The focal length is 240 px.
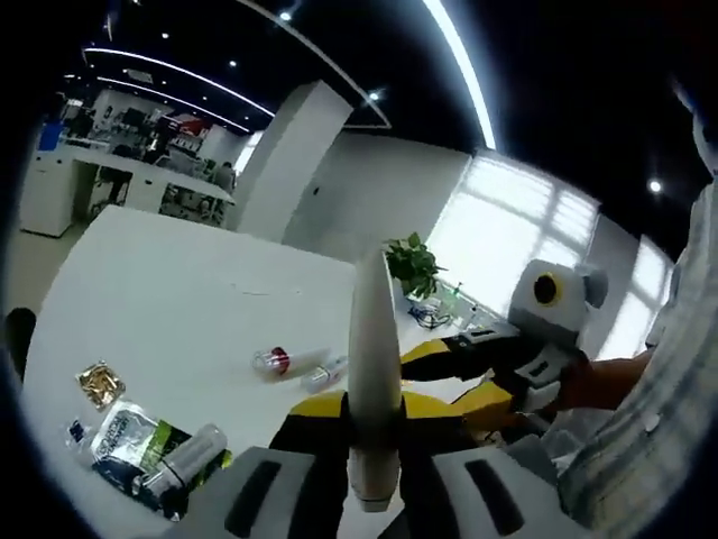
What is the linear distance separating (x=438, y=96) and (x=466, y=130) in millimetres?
621

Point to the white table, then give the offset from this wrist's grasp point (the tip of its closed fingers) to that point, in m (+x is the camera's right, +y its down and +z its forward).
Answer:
(168, 293), offset (-0.405, -0.031, 0.228)

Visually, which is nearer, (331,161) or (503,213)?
(503,213)

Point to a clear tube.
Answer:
[189, 451]

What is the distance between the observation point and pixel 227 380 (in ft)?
0.916

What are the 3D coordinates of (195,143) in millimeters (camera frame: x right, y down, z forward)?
(-4214, -3401, 3792)

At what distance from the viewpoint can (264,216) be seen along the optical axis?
8.626ft

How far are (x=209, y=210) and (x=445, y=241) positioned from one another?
3.570 m

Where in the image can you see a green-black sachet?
[130,439]

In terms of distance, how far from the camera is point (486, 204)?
8.115 ft

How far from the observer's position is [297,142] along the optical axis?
2.383 metres

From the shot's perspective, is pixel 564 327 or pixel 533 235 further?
pixel 533 235

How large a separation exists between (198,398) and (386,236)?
2.903m

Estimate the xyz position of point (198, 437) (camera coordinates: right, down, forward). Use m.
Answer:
(-0.171, 0.152, 0.151)

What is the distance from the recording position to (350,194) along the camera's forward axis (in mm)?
3279

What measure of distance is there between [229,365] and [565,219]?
3.141 metres

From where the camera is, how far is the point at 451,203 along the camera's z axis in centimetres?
266.3

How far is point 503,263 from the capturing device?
234.9cm

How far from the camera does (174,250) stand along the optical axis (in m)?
0.505

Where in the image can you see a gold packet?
(98, 384)

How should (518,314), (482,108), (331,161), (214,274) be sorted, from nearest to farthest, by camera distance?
(518,314), (214,274), (482,108), (331,161)

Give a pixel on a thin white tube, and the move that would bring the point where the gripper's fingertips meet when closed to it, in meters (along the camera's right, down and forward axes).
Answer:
(375, 372), offset (0.005, -0.014, -0.032)
